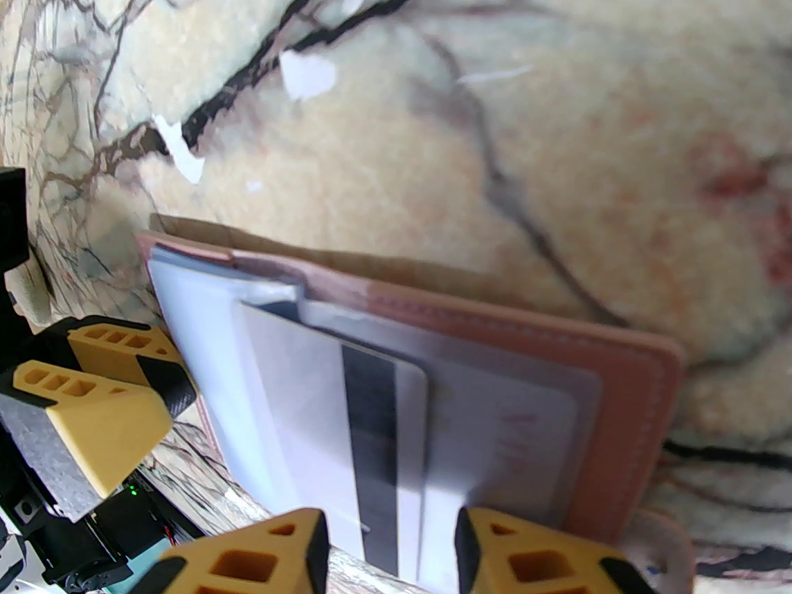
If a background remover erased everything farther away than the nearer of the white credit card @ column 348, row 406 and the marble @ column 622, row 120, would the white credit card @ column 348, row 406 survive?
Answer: No
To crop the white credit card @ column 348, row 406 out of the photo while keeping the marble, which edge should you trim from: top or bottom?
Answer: Bottom
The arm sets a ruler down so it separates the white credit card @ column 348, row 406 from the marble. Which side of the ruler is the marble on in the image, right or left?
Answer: Right
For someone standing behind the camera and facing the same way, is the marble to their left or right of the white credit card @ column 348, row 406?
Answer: Right
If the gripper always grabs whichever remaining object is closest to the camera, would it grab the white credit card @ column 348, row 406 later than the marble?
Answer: Yes
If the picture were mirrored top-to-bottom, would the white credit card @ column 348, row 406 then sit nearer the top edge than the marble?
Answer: Yes
